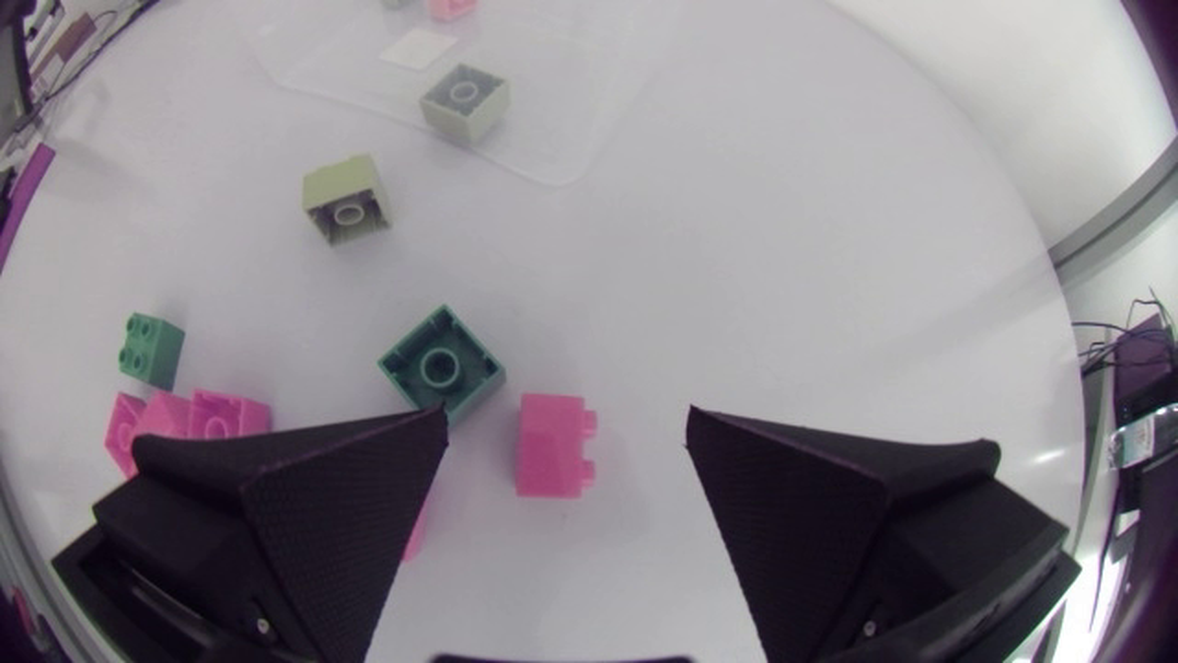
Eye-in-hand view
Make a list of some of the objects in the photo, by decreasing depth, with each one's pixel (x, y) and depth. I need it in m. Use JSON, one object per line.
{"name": "clear plastic container", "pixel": [573, 69], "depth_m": 0.221}
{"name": "light green toy brick", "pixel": [468, 102], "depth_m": 0.173}
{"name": "light green toy brick", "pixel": [348, 199], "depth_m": 0.148}
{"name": "dark green toy brick", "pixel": [440, 360], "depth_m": 0.137}
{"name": "pink toy brick", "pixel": [554, 430], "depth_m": 0.120}

